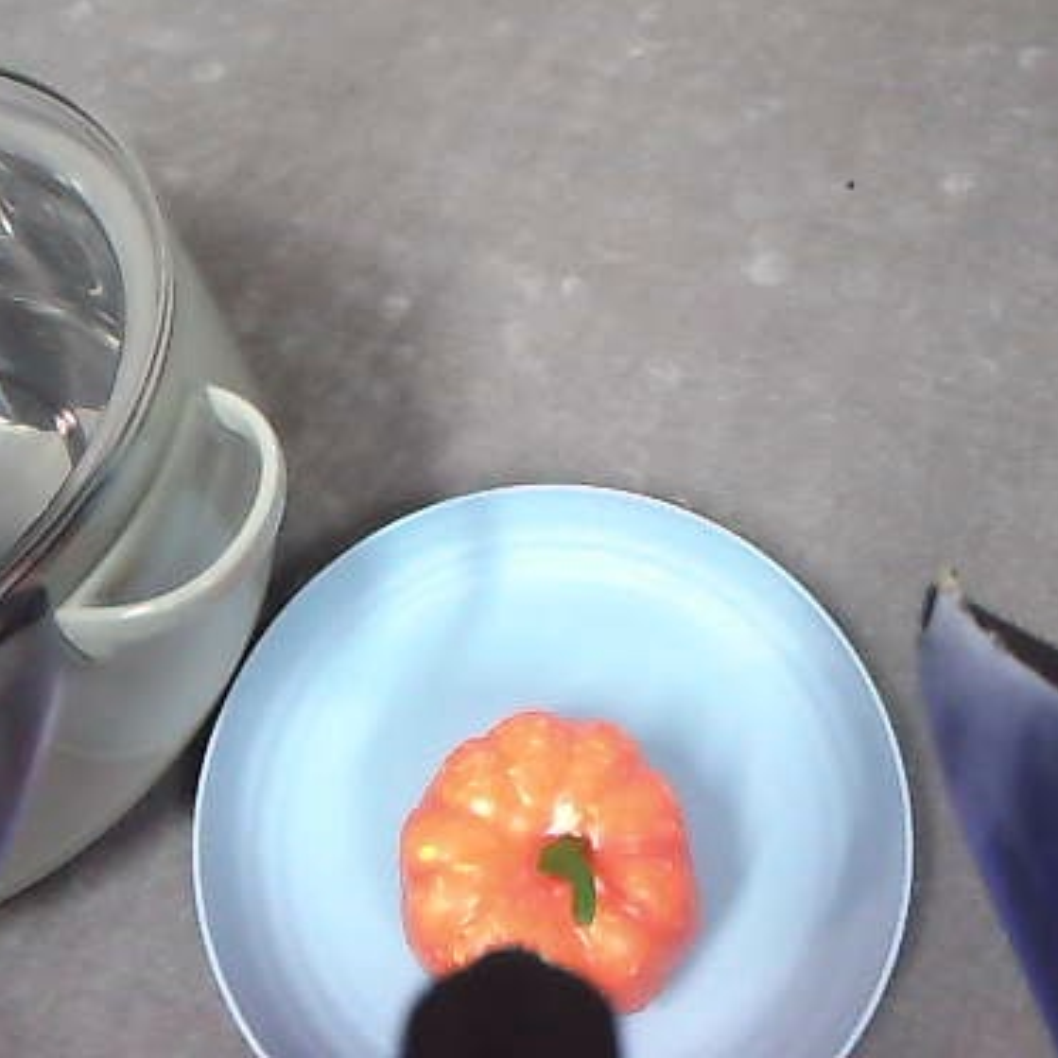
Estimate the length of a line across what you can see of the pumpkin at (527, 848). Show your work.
Real size ~ 7.4 cm
Edge pixels: (406, 824), (695, 882)
Apparent size = sqrt((695 - 406)**2 + (882 - 824)**2) = 295 px
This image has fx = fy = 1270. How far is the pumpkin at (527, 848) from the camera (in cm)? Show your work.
Depth = focal length * real size / apparent size = 1270 * 7.4 / 295 = 31.9 cm
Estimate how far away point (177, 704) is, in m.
0.362
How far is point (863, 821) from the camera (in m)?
0.359
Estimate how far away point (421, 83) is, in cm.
57.8
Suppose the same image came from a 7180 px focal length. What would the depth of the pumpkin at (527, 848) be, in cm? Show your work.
Depth = focal length * real size / apparent size = 7180 * 7.4 / 295 = 180.1 cm
